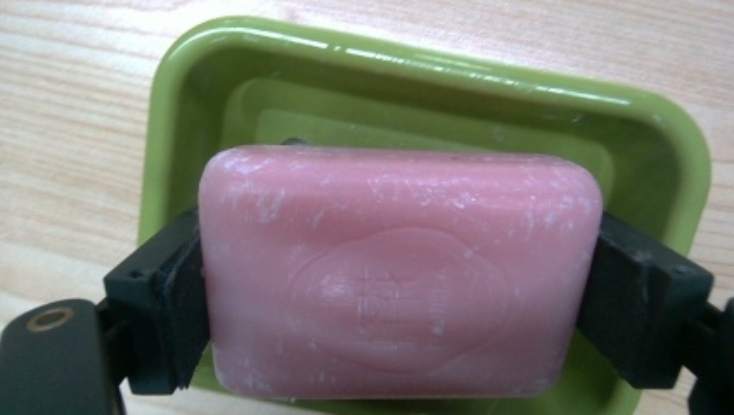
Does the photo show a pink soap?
yes
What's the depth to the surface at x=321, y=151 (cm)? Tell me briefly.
Its depth is about 7.0 cm.
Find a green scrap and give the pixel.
I can't tell, because I don't see any green scrap.
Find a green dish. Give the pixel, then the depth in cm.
x=658, y=147, 8.5 cm
